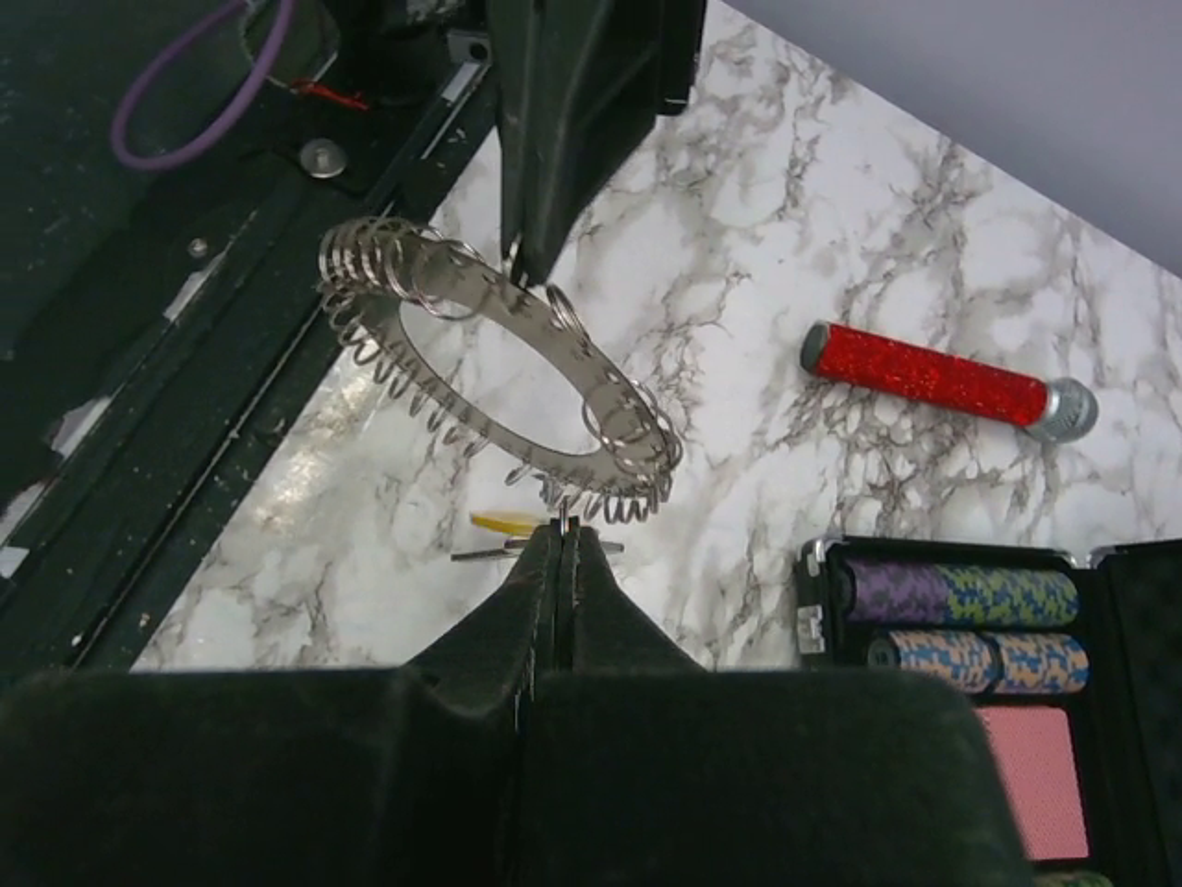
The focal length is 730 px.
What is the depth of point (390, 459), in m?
0.44
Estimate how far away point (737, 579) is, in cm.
47.8
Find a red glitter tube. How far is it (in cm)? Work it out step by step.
Pixel: (1057, 411)
Edge pixels: (802, 350), (1096, 419)
Span in pixels = sqrt((1096 - 802)**2 + (419 - 350)**2) = 302 px
Physical span ~ 23.3 cm
Distance = focal length * physical span / span in pixels = 730 * 23.3 / 302 = 56.3 cm
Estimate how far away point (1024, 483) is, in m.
0.56
